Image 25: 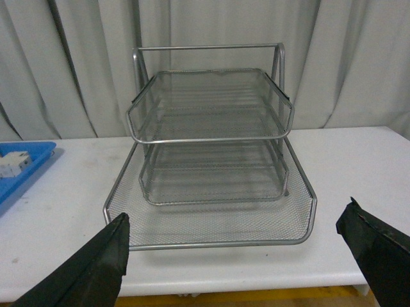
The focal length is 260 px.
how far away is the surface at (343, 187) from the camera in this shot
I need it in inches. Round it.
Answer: ~21 in
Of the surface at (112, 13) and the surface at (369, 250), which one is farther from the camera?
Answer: The surface at (112, 13)
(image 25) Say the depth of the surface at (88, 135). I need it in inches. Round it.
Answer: ~29 in
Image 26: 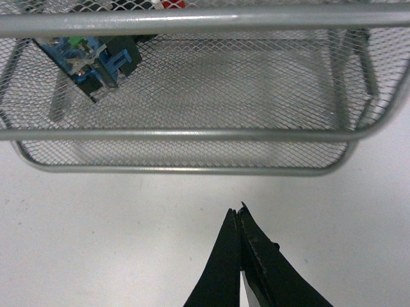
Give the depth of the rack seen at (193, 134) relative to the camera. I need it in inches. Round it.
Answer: ~6 in
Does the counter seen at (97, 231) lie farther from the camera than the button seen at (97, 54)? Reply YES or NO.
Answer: YES
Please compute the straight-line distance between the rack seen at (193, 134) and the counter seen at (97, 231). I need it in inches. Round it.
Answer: ~5 in
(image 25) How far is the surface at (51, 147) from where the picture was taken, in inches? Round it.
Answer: ~26 in
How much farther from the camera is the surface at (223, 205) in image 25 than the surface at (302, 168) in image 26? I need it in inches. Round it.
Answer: 13 in
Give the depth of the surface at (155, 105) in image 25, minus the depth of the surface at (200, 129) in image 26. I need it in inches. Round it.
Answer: 19 in
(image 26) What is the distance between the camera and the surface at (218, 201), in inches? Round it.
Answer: ~8 in
